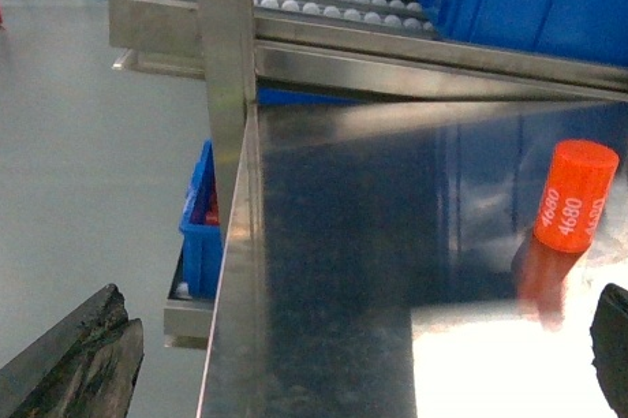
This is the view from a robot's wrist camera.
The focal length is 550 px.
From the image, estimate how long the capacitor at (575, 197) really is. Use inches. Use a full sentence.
At full length, the capacitor at (575, 197) measures close to 3.7 inches.
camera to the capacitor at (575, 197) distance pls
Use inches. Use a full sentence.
The distance from the camera to the capacitor at (575, 197) is 16.9 inches.
